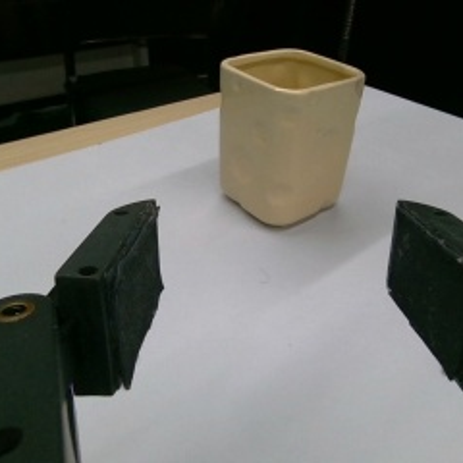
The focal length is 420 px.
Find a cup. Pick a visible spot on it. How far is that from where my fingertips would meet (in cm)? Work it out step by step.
Where the fingertips would meet: at (286, 239), depth ≈ 11.2 cm
Cup: at (290, 91), depth ≈ 25.5 cm
Ahead = object depth - fingertip depth = 25.5 - 11.2 = 14.3 cm
Right of the fingertips ≈ 1.5 cm
Down from the fingertips ≈ -8.7 cm
Total distance = √(ahead² + right² + down²) = √(14.3² + 1.5² + (-8.7)²) = 16.8 cm
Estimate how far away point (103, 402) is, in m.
0.207
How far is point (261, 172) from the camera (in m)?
0.297
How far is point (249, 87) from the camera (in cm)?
27.2
